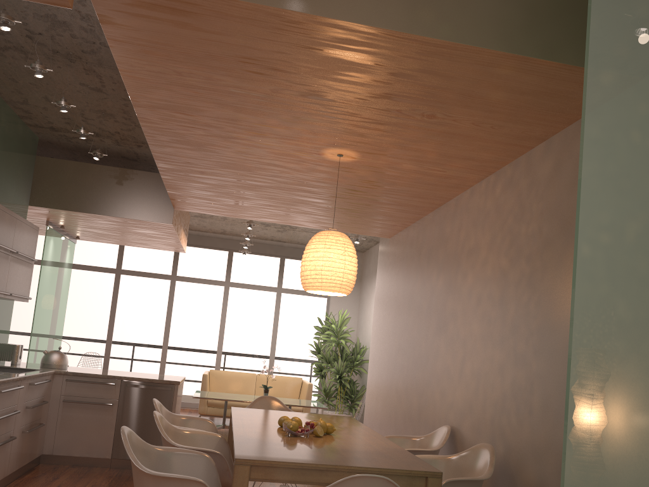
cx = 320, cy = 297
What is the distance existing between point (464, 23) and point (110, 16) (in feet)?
5.37

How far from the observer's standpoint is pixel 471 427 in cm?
409

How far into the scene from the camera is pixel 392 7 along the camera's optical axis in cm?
250

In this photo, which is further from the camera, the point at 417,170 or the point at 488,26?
the point at 417,170

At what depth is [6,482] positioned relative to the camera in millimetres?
4569

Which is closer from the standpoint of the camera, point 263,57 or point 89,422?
point 263,57

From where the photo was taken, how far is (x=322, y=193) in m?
5.18

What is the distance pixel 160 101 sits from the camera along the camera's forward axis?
3.50m

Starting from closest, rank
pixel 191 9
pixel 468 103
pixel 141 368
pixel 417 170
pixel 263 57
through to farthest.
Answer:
pixel 191 9 < pixel 263 57 < pixel 468 103 < pixel 417 170 < pixel 141 368

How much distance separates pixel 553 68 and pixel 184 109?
219cm

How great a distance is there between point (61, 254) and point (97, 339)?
3.08m

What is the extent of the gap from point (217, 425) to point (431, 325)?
4221mm

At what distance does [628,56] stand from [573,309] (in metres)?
0.69

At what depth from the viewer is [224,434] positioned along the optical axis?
8.11m

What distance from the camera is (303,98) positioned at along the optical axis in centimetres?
326

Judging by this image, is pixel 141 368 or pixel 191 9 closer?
pixel 191 9

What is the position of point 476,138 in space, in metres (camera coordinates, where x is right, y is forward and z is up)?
(1.00, 3.58, 1.02)

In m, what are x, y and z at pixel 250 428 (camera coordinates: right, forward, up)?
(-0.45, 3.55, -0.83)

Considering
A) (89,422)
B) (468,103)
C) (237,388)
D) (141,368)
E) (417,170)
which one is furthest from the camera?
(141,368)

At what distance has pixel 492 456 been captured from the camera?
3.46 metres

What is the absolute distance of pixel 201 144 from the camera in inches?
166

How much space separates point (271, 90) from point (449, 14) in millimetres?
1095

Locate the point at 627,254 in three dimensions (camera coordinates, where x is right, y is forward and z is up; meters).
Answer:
(0.77, 1.41, 0.11)
